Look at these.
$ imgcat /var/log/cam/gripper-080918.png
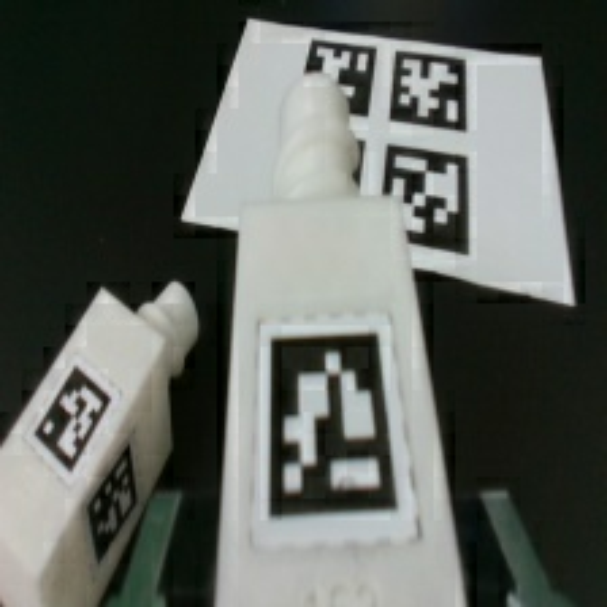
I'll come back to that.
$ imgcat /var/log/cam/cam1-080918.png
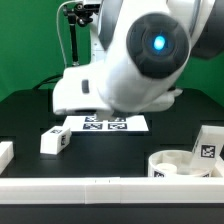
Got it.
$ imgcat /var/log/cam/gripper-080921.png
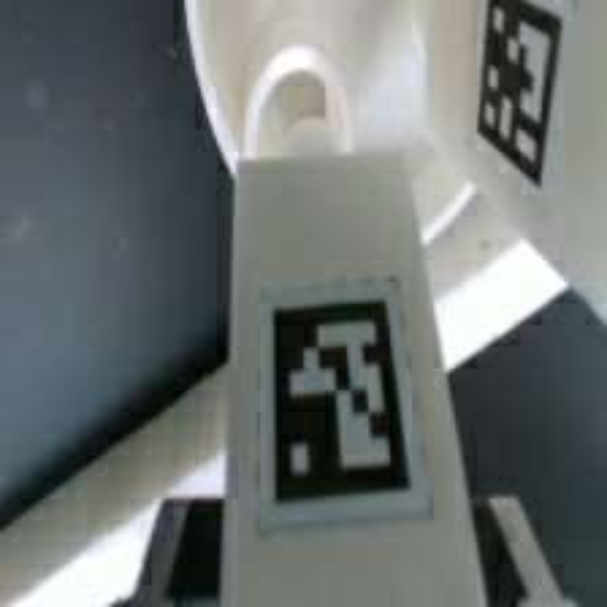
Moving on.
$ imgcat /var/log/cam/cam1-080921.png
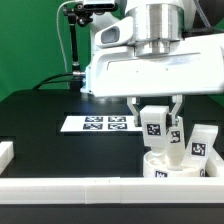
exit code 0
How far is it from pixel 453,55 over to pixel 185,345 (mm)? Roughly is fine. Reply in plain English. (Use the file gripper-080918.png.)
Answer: Close to 218 mm.
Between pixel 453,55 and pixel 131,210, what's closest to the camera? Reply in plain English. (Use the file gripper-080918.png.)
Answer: Pixel 131,210 is the nearer one.
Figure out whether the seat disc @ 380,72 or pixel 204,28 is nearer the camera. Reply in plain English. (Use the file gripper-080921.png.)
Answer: Pixel 204,28 is nearer the lens.
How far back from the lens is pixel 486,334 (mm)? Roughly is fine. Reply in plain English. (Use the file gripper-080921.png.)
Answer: It's roughly 158 mm from the lens.
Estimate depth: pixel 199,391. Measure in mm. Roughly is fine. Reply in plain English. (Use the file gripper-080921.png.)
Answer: Looks like 185 mm.
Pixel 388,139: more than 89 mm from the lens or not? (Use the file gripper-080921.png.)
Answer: yes
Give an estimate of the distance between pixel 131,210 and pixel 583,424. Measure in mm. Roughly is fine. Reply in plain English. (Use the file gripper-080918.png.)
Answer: Somewhere around 241 mm.
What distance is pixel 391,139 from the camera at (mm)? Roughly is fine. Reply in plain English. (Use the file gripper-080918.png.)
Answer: About 267 mm from the camera.
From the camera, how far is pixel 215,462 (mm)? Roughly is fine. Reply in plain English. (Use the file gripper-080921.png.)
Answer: The depth is 164 mm.
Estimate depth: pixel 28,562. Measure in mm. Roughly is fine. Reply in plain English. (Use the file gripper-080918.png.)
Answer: 139 mm from the camera.
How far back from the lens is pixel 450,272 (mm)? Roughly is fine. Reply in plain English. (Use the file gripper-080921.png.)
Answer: I'd say 156 mm.
